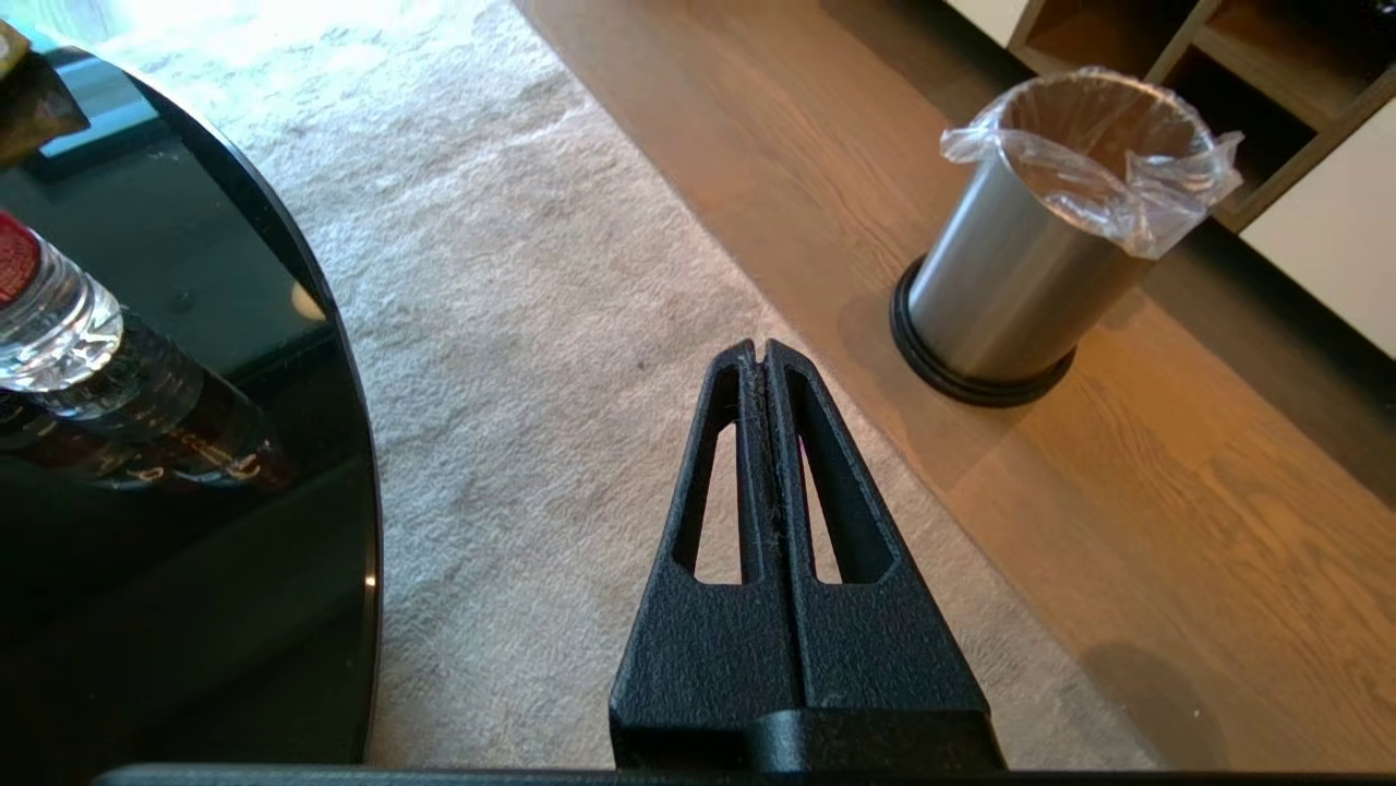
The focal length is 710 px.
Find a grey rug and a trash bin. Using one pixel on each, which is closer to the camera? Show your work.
Grey rug: at (545, 298), depth ~ 89.4 cm
Trash bin: at (1049, 145), depth ~ 57.0 cm
Comparison: 57.0 < 89.4
Closer: trash bin
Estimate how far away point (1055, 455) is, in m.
0.823
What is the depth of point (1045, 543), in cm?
77.8
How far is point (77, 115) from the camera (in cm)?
42.8
